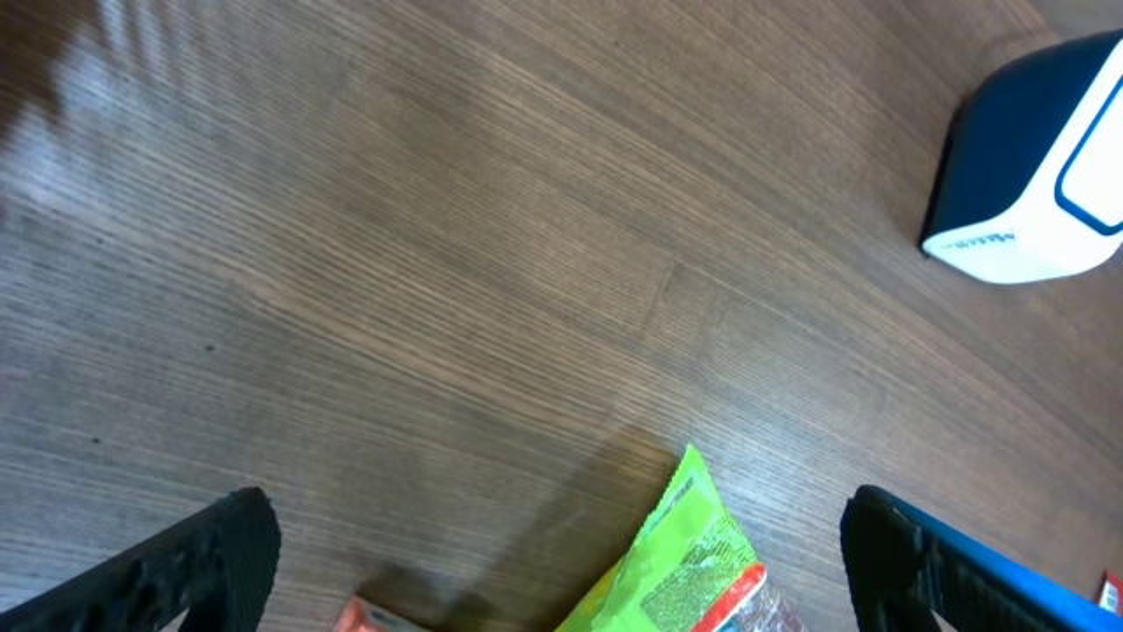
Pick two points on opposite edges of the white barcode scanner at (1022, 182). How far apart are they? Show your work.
Actual size ~ 12.6 cm
Opposite edges: (1022, 58), (1022, 281)
Size in the image = 281 - 58 = 223 px
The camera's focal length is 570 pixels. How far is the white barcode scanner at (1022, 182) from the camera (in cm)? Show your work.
Depth = focal length * actual size / size in the image = 570 * 12.6 / 223 = 32.2 cm
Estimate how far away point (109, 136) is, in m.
0.19
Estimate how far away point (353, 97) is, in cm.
21.9
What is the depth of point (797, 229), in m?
0.31
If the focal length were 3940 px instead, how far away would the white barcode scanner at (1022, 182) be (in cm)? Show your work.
Depth = focal length * actual size / size in the image = 3940 * 12.6 / 223 = 222.6 cm
